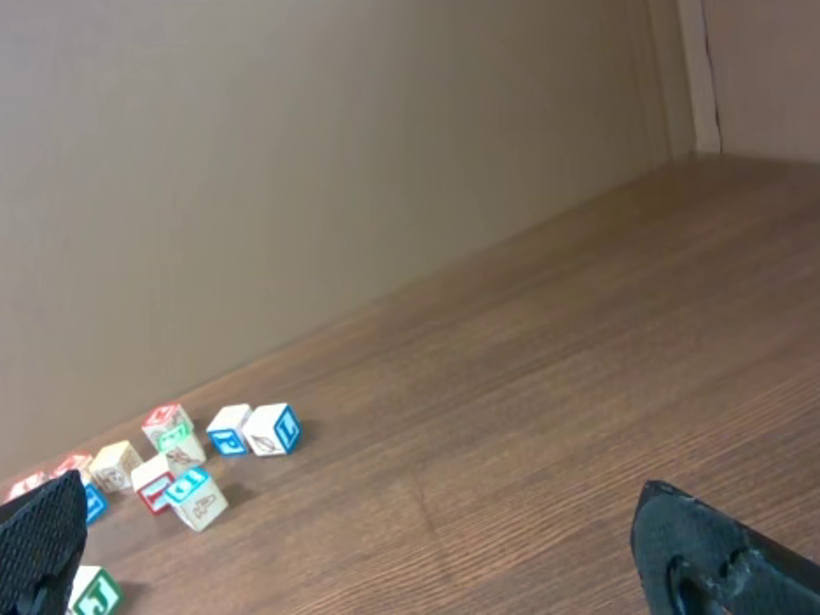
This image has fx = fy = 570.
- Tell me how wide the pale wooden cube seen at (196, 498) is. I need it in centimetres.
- roughly 4.0 cm
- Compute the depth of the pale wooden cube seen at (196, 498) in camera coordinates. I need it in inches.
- roughly 16.1 in
